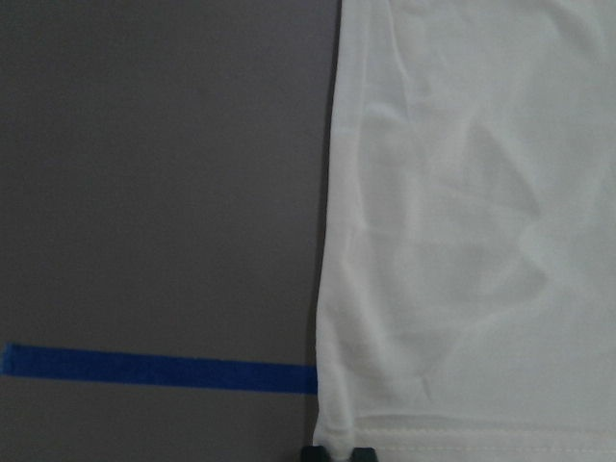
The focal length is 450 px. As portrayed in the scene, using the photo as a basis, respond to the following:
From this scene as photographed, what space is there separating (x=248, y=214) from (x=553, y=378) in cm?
13.2

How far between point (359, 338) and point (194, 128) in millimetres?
90

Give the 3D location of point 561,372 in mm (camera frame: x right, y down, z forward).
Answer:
(98, 53, 172)

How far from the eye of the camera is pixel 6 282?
5.46 inches

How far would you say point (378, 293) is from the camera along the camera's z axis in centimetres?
15.8

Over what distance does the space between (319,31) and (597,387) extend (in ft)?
0.562

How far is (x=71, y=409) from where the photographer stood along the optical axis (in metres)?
0.143

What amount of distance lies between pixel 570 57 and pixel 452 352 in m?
0.120

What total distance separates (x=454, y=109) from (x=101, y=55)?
12.1cm

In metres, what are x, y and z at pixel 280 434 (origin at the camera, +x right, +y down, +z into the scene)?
(-0.010, 0.069, 0.154)

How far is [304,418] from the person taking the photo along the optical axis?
0.155 m

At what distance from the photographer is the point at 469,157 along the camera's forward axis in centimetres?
16.5

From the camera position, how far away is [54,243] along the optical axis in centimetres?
14.1

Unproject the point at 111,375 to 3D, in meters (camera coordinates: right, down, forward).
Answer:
(-0.064, 0.046, 0.145)

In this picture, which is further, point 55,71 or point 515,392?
point 515,392

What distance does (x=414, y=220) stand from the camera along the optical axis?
161 millimetres

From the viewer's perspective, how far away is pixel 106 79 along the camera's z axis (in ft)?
0.465

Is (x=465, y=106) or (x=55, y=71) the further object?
(x=465, y=106)

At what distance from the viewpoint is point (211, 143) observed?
14.8cm

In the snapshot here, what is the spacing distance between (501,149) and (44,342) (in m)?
0.170

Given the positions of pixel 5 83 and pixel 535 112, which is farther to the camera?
pixel 535 112
